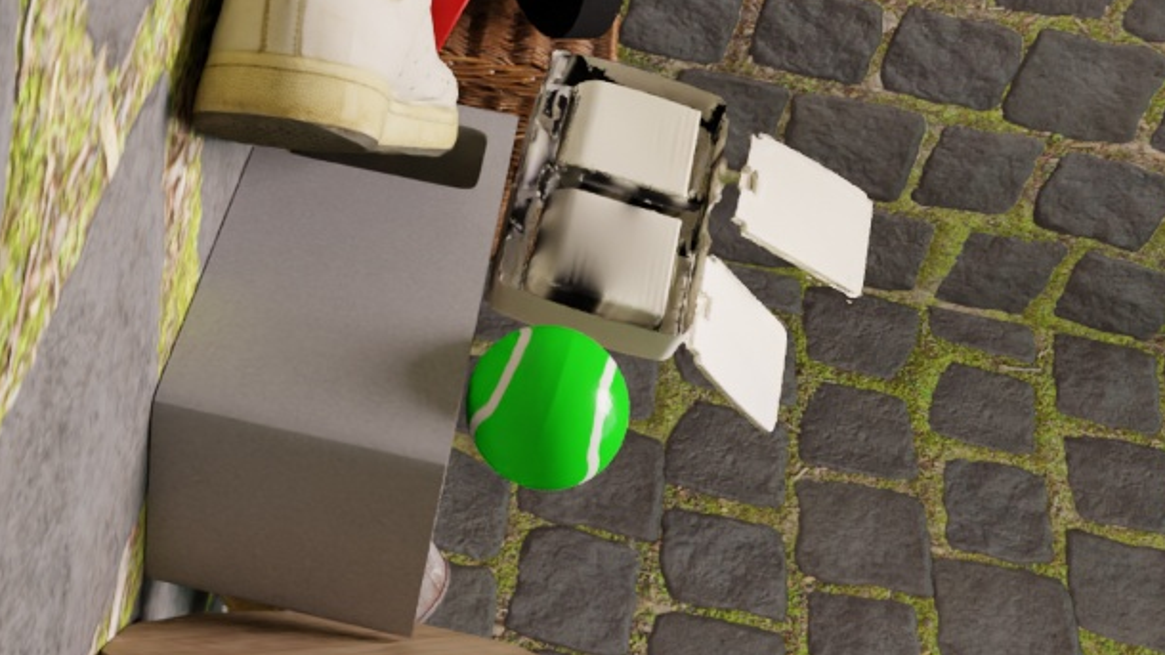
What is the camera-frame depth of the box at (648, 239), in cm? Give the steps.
Edge pixels: (527, 145), (863, 293)
Actual span parallel to the image plane ~ 17.7 cm
Apparent span = sqrt((863 - 527)**2 + (293 - 145)**2) = 367 px
Focal length ~ 1750 px
Depth = focal length * actual span / apparent span = 1750 * 17.7 / 367 = 84.4 cm
